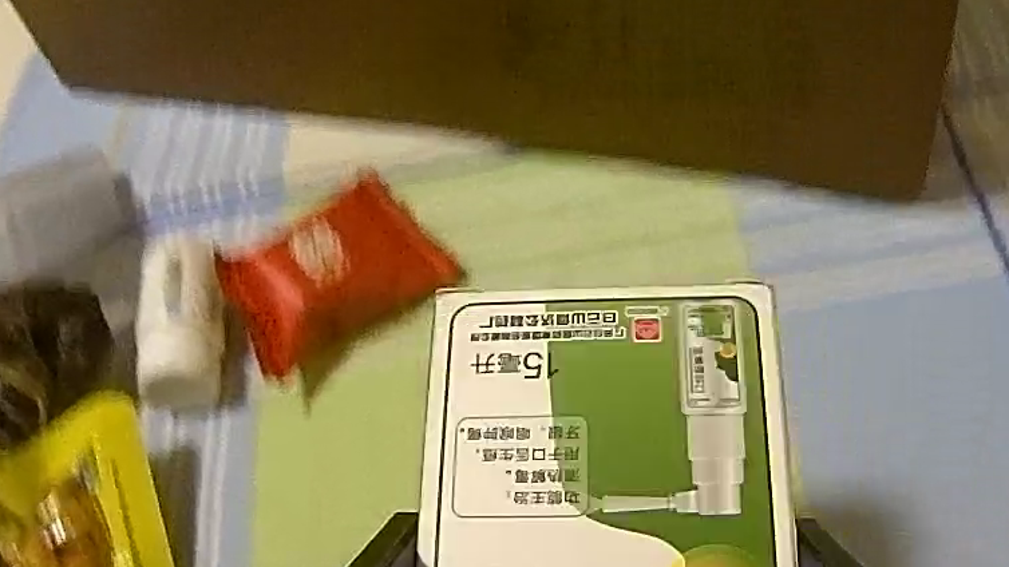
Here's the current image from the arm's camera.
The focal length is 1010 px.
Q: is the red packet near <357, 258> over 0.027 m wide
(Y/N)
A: Y
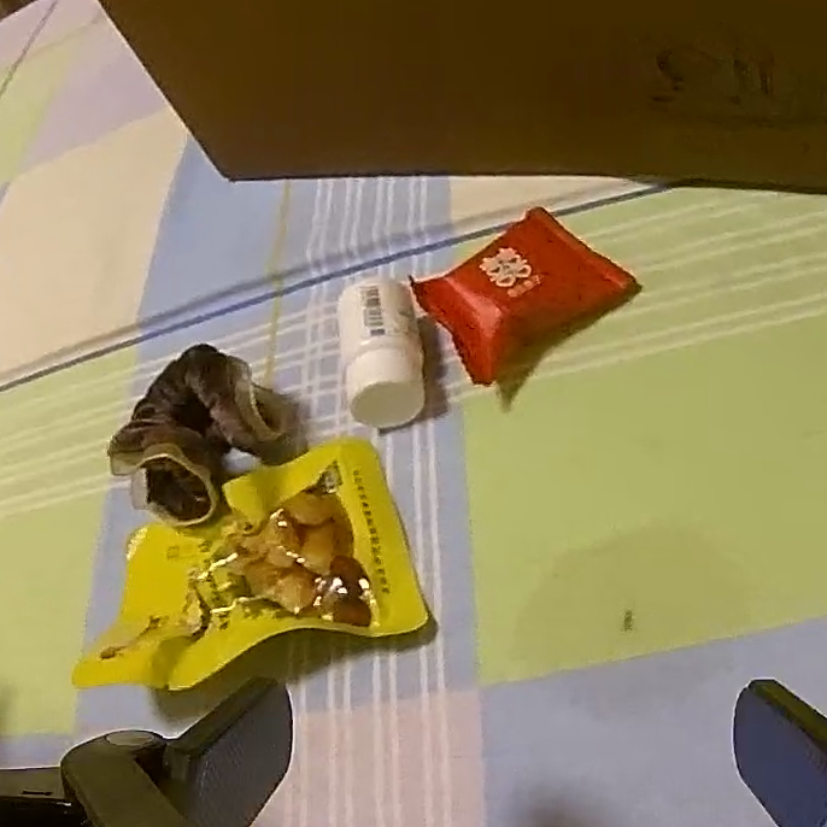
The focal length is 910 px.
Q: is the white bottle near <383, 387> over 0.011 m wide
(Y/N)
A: Y
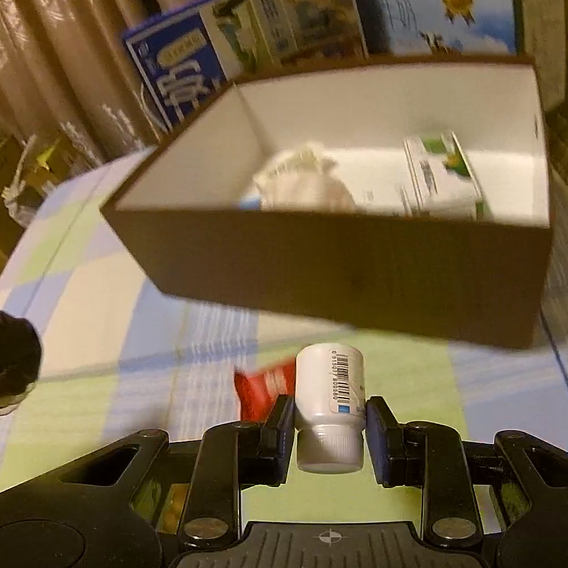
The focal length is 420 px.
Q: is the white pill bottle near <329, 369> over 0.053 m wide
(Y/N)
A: N
